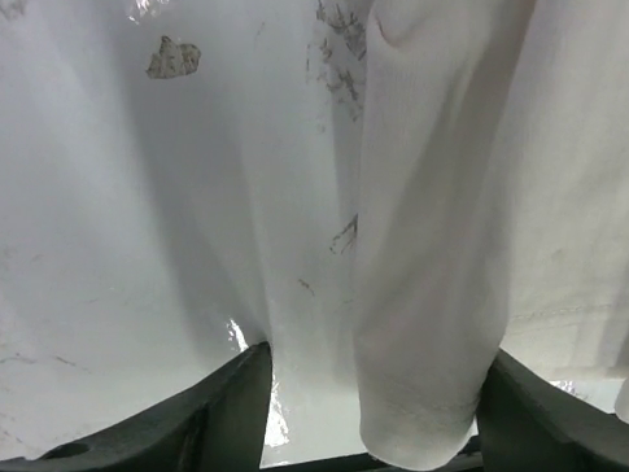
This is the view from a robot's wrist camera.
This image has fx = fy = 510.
Query: What is the depth gap between the gripper fingertips and the cloth seen at x=571, y=169, along the approach direction only? In m, please. Format: JSON
Result: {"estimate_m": 0.023}
Query: left or right for the cloth seen at x=571, y=169
Format: JSON
Result: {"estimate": "right"}
